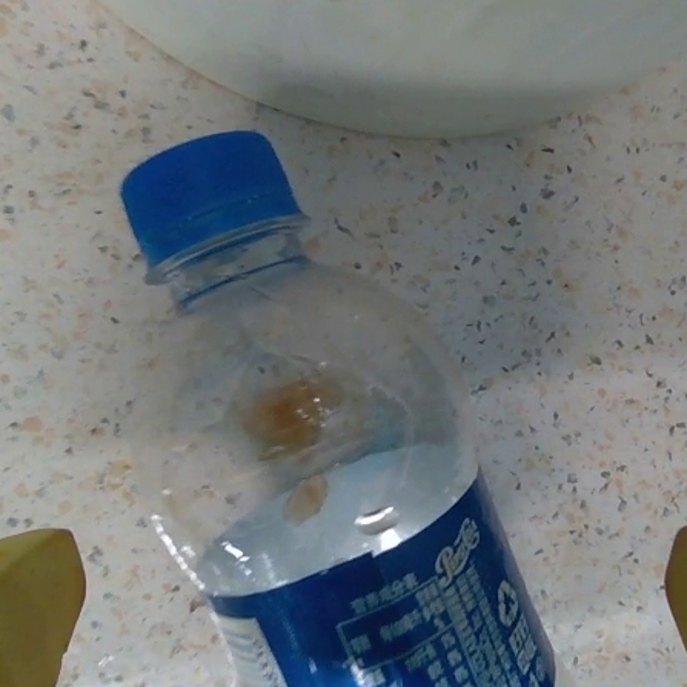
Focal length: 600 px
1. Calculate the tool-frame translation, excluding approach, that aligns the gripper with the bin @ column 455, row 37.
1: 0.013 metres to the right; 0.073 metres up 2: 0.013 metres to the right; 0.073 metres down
1
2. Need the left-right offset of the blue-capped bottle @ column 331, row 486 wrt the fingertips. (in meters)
0.007 metres to the left
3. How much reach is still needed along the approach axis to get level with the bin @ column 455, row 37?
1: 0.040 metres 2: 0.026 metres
1
